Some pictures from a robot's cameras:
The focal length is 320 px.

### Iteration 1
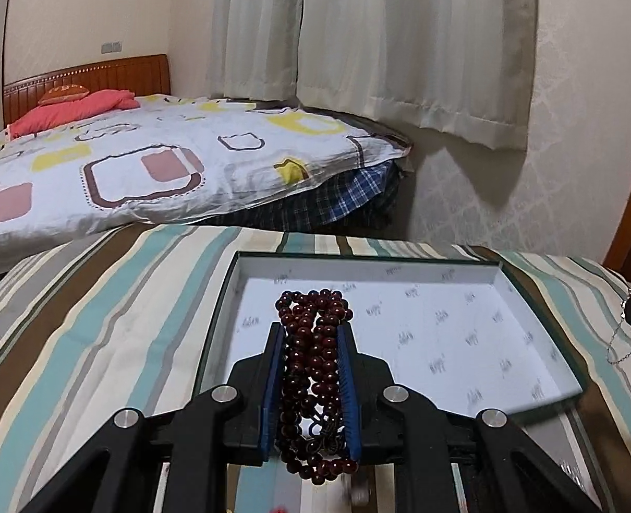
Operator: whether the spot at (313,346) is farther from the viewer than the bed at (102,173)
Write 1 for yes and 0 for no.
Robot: 0

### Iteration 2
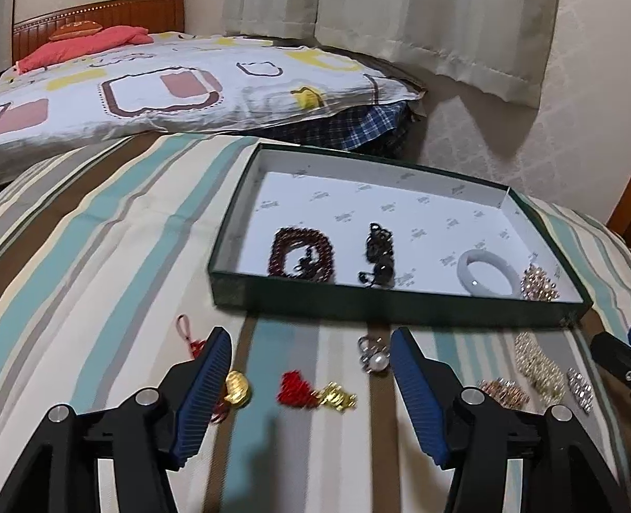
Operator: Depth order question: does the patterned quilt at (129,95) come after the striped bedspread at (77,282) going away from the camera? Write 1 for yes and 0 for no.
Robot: 1
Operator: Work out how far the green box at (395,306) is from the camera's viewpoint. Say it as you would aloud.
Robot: Twenty-one centimetres.
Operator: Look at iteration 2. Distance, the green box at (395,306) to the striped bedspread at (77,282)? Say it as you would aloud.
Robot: Twenty-four centimetres.

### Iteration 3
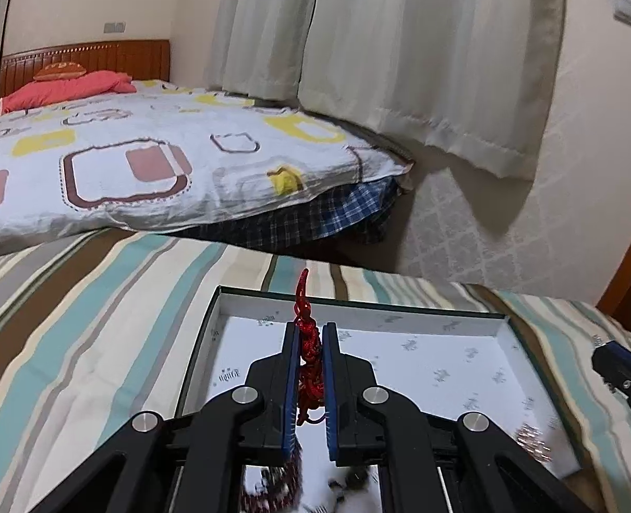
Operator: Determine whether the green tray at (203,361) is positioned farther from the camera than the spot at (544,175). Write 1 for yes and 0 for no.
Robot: 0

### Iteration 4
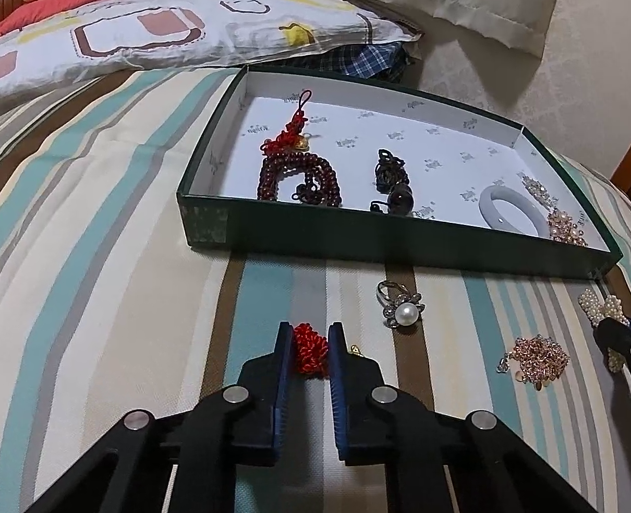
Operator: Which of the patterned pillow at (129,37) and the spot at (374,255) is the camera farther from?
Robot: The patterned pillow at (129,37).
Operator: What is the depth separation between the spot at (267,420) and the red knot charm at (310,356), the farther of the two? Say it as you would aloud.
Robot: Six centimetres.
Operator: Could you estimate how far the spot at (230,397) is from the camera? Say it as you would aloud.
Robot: Seven centimetres.
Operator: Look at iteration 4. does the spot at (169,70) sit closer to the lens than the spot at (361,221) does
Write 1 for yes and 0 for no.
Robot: 0
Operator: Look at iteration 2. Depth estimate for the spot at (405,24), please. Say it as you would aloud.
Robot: Seventy-five centimetres.
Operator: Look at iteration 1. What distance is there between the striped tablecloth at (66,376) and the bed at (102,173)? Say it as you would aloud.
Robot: Fifty centimetres.
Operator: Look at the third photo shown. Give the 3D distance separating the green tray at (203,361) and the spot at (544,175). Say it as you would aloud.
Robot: Eighty-eight centimetres.
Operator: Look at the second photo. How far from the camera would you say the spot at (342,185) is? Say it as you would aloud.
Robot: Thirty-six centimetres.
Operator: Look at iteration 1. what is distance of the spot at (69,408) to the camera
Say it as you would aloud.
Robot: Eighteen centimetres.
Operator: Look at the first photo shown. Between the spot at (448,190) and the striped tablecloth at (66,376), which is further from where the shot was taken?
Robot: The spot at (448,190).
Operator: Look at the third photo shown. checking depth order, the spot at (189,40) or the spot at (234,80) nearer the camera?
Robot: The spot at (234,80).
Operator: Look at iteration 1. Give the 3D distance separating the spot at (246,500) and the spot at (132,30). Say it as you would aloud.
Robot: Two hundred eighty-nine centimetres.
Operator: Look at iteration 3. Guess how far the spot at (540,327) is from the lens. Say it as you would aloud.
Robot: Thirty-seven centimetres.
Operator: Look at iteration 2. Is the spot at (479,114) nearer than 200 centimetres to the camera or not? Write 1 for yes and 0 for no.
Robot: 1
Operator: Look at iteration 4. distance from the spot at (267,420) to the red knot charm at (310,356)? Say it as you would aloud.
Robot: Six centimetres.
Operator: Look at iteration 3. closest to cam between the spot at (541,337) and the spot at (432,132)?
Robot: The spot at (541,337).
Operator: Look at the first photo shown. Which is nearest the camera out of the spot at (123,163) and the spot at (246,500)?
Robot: The spot at (246,500).
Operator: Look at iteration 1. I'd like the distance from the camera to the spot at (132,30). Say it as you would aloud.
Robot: One hundred seventy-six centimetres.
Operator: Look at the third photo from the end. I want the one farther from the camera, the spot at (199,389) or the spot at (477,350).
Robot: The spot at (477,350).
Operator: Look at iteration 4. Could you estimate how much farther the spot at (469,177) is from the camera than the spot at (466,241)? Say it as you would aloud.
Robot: Ten centimetres.
